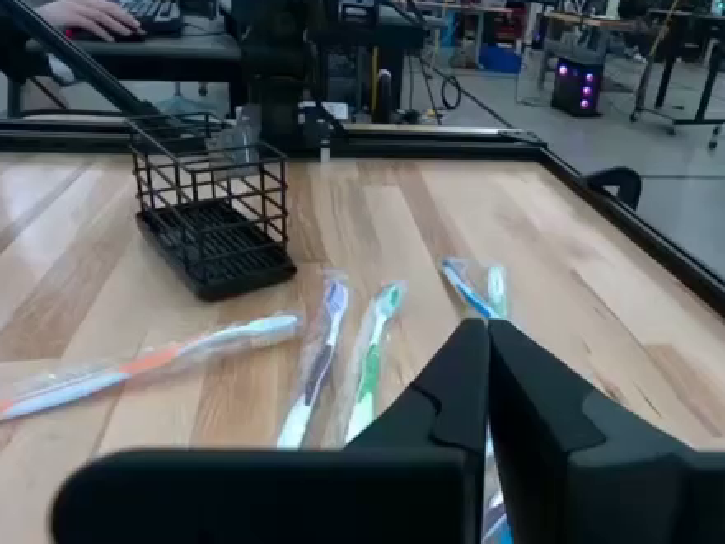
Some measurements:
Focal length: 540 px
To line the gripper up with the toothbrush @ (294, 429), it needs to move 0.087 m left.
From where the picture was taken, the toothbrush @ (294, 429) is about 0.287 m away.
